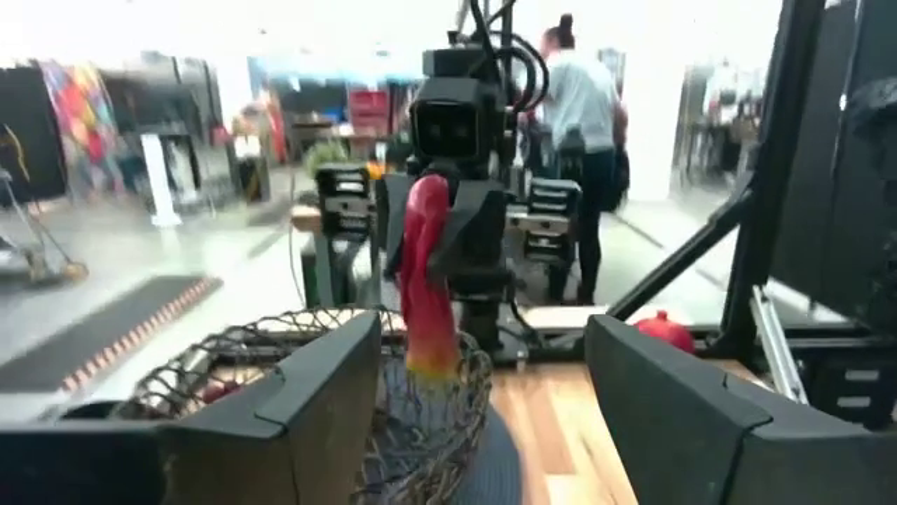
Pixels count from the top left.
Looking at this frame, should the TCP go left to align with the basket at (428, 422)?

yes

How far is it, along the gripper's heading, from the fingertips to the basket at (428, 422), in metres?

0.300 metres

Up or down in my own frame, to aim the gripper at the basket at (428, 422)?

down

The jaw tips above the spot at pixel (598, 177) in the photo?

no

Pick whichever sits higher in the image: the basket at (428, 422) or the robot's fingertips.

the robot's fingertips

